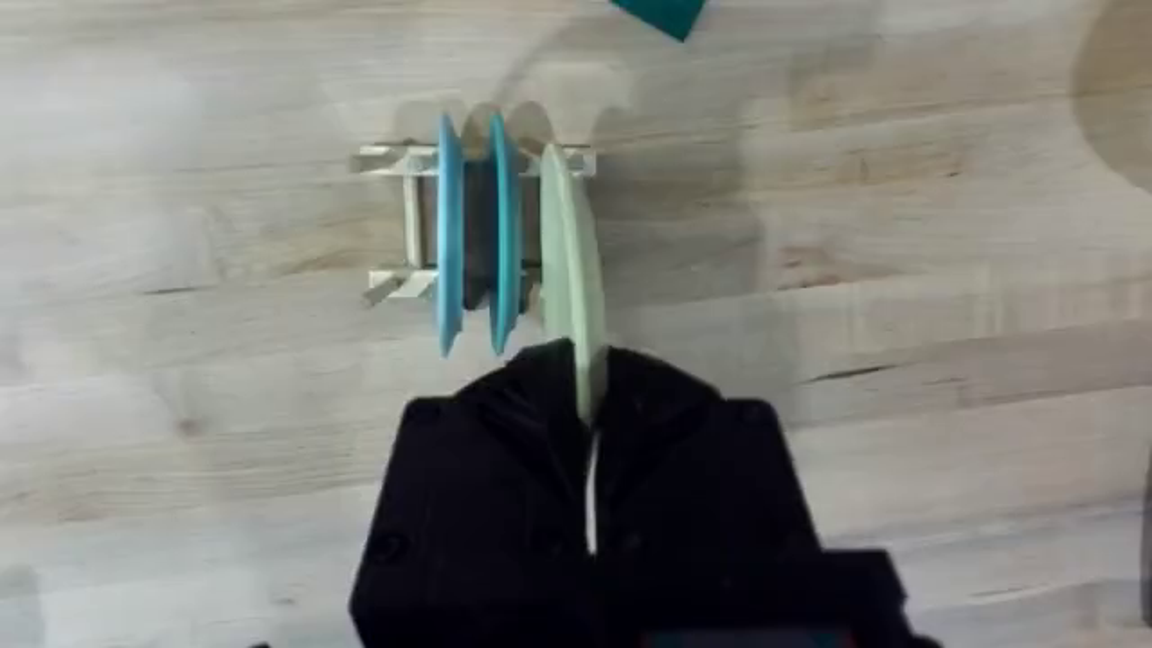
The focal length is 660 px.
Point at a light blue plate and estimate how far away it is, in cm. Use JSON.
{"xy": [450, 188], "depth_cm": 26.8}
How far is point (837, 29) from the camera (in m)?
0.36
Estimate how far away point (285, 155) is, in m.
0.36
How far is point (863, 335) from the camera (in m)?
0.40
